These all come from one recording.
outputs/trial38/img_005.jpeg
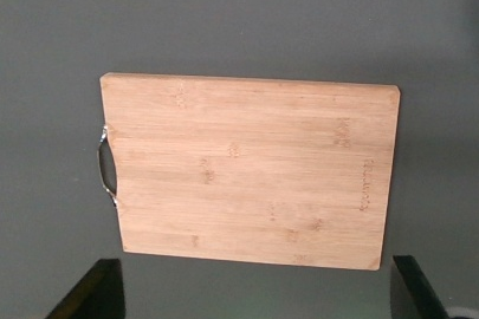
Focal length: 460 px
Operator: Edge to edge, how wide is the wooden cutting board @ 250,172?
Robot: I'd say 325 mm.
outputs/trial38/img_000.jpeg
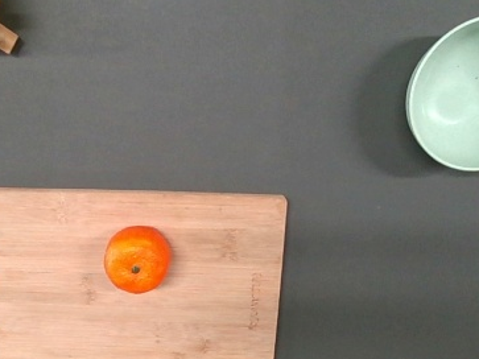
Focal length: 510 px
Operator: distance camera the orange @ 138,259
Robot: 503 mm from the camera.
